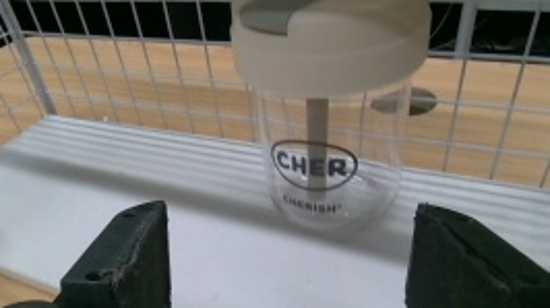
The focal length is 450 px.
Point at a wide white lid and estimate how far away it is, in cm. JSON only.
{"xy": [331, 29], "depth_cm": 16.0}
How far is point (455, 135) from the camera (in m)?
0.32
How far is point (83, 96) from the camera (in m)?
0.45
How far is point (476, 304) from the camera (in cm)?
7.9
